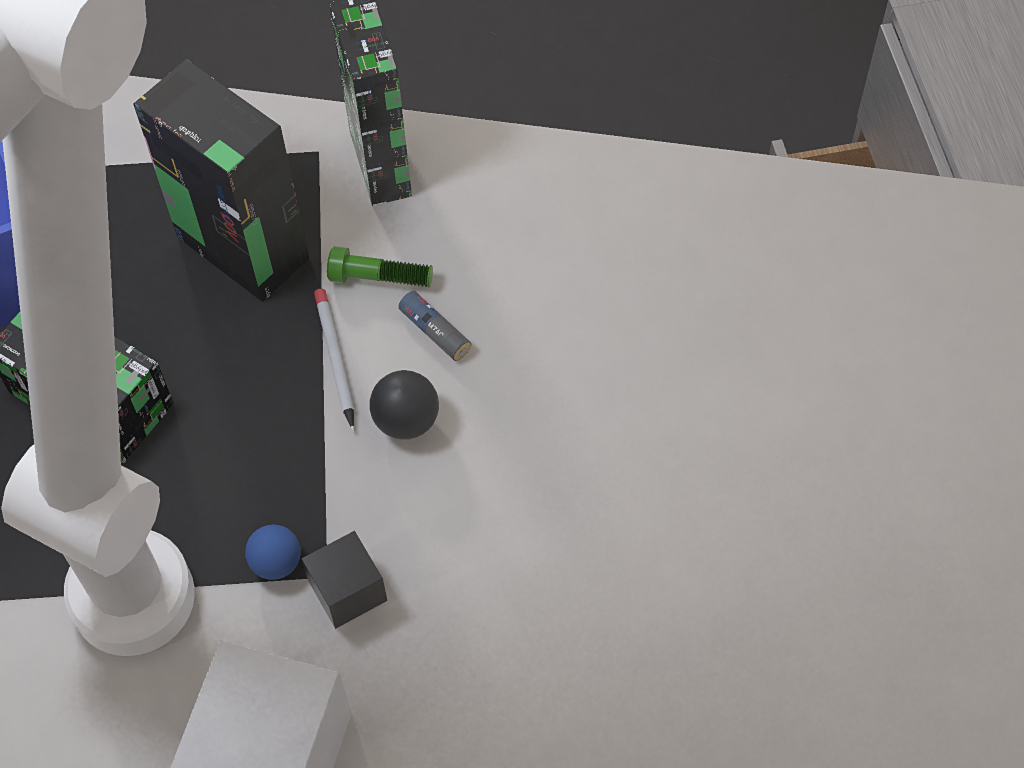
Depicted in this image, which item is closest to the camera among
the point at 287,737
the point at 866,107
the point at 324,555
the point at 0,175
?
the point at 287,737

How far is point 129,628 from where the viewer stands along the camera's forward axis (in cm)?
130.8

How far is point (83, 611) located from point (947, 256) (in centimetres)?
78.2

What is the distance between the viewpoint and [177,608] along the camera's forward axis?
1318 millimetres

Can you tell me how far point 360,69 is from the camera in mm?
1387

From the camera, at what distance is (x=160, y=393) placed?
4.629 feet

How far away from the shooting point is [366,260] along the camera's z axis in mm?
1479

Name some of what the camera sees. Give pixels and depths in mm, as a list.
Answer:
- pen (335, 356): 1450 mm
- box (224, 178): 1337 mm

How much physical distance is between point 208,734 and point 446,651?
0.682ft

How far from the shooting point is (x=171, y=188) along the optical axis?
4.722 ft

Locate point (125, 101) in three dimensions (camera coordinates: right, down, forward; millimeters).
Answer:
(-358, -261, 1599)

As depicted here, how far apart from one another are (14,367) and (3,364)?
0.054ft

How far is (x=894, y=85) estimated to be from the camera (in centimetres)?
171.3

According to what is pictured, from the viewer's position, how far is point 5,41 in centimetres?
88.6

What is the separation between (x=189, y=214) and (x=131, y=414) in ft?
0.605

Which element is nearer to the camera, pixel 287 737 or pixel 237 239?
pixel 287 737

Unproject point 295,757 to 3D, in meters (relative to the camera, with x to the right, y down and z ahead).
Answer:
(-0.150, 0.259, 1.199)

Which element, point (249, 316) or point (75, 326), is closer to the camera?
point (75, 326)
